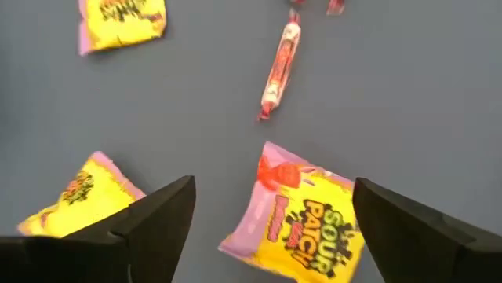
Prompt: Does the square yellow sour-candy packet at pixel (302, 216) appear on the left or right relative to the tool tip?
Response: right

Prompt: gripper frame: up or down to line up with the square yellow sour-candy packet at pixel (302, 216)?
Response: down

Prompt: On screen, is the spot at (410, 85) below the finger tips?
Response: no

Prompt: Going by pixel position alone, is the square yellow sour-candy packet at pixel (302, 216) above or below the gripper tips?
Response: below

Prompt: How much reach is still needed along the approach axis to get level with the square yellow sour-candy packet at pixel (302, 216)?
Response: 0.021 metres

